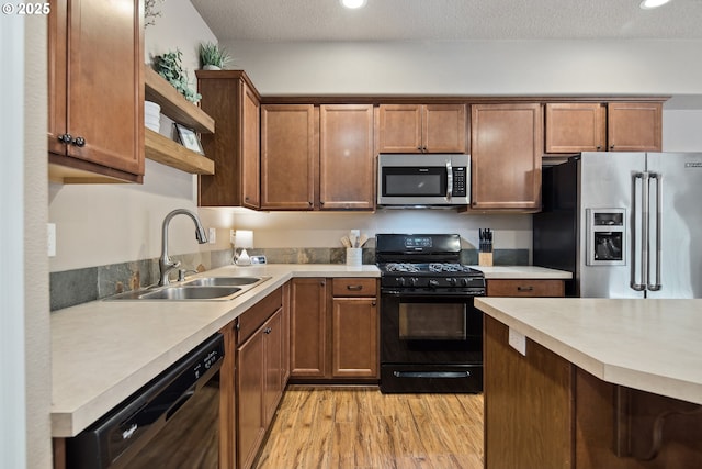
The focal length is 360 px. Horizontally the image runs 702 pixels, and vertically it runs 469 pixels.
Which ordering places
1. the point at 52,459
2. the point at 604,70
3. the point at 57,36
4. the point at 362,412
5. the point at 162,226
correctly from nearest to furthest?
the point at 52,459, the point at 57,36, the point at 162,226, the point at 362,412, the point at 604,70

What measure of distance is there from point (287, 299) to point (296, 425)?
2.78ft

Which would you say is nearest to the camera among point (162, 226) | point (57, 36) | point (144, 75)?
point (57, 36)

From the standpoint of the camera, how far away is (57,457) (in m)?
0.63

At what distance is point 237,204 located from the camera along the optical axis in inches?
101

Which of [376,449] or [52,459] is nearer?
[52,459]

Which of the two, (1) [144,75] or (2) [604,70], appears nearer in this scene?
(1) [144,75]

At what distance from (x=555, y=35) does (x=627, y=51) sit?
64 centimetres

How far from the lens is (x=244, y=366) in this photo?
5.24 ft

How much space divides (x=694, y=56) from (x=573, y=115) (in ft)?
3.71

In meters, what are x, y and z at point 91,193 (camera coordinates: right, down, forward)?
(-1.10, -0.17, 1.53)

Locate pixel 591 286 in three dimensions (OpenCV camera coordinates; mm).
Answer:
(1754, 376, 2643)

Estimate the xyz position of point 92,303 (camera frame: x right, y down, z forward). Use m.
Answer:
(-1.05, 0.28, 1.48)

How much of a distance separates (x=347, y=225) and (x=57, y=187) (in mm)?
2298

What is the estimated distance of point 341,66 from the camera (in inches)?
119

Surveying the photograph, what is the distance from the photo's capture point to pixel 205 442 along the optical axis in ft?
3.81

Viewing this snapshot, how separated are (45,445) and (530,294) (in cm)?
285

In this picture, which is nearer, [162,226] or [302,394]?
[162,226]

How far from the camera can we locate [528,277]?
108 inches

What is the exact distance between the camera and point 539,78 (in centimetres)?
303

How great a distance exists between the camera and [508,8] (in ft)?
8.58

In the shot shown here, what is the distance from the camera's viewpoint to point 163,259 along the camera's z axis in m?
1.92

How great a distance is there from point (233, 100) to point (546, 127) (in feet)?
8.20
